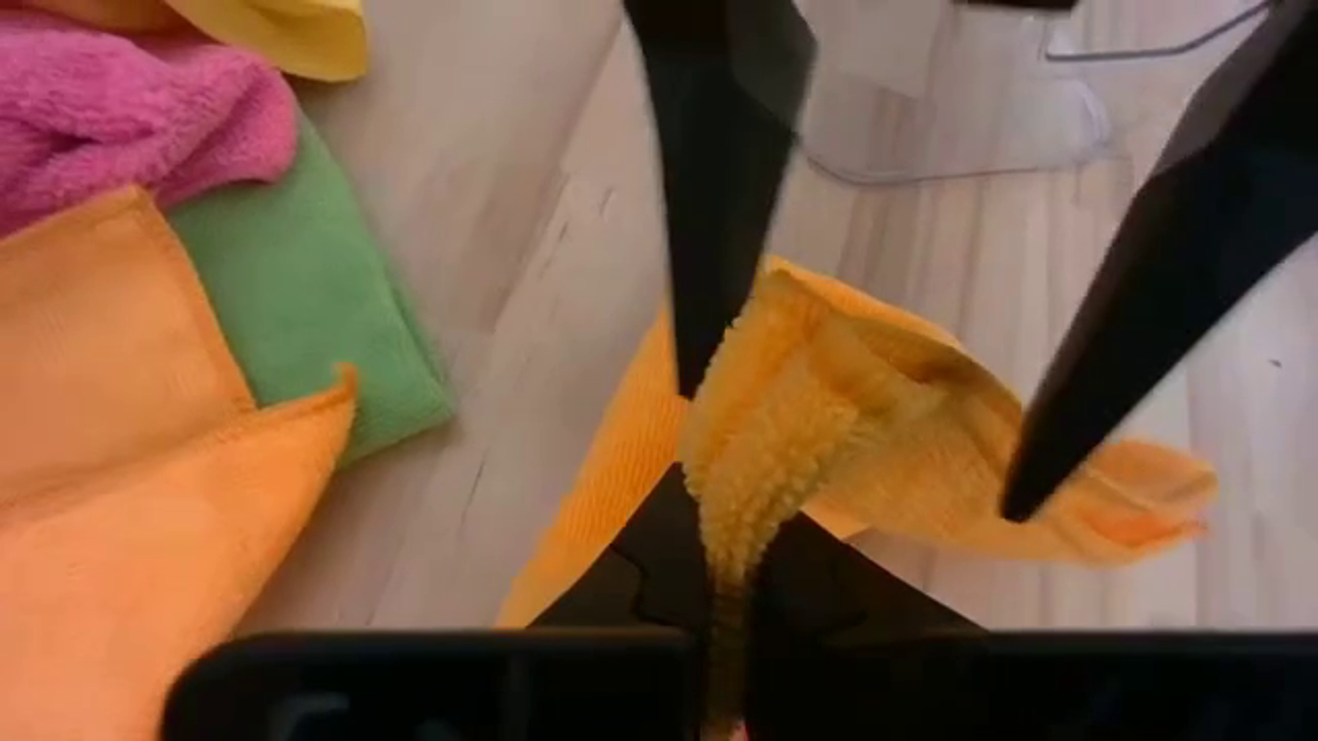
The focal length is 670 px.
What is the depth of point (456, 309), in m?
0.23
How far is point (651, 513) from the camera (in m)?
0.09
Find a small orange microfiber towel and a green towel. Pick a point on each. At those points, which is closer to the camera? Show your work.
Small orange microfiber towel: at (161, 476), depth ≈ 16.8 cm
Green towel: at (314, 311), depth ≈ 19.8 cm
Comparison: 16.8 < 19.8
Closer: small orange microfiber towel
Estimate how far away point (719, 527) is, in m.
0.09
